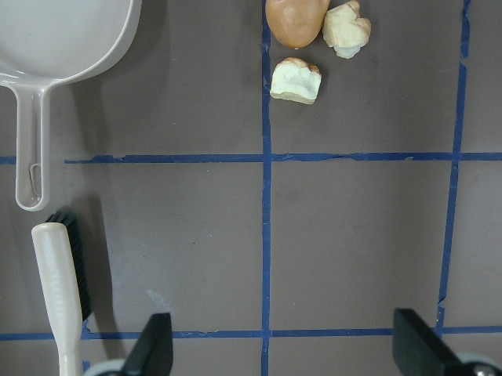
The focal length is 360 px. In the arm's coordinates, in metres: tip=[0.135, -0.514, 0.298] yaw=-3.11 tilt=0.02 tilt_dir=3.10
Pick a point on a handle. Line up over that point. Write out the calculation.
Handle: at (34, 105)
Spot straight below the gripper: (258, 206)
Gap right in the picture ≈ -0.231 m
Gap up in the picture ≈ 0.124 m
Picture right, in the arm's axes = (cos(yaw), sin(yaw)) = (cos(-3.11), sin(-3.11)) = (-1.000, -0.032)
Picture up, in the arm's axes = (-sin(yaw), cos(yaw)) = (0.032, -1.000)
Move = gap right · picture right + gap up · picture up = -0.231 · (-1.000, -0.032) + 0.124 · (0.032, -1.000) = (0.235, -0.117) m
Target = tip + move = (0.135, -0.514) + (0.235, -0.117) = (0.370, -0.631) m
Length of the move = √(0.235² + (-0.117)²) = 0.263 m
Lined up before the move (within 0.02 m)? 0.263 ≥ 0.02, so no
